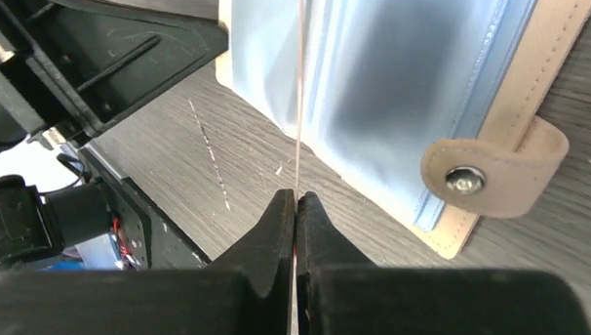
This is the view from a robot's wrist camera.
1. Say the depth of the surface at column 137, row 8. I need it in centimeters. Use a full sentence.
The z-distance from the camera to the surface at column 137, row 8 is 20.7 cm.
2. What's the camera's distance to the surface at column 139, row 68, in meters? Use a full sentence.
Along the camera's viewing axis, the surface at column 139, row 68 is 0.214 m out.
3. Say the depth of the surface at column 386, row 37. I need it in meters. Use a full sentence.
The depth of the surface at column 386, row 37 is 0.148 m.
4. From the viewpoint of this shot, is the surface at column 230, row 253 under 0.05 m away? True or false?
False.
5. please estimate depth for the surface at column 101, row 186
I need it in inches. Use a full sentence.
From the viewpoint of this photo, the surface at column 101, row 186 is 18.7 in away.
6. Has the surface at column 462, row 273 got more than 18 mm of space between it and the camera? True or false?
True.
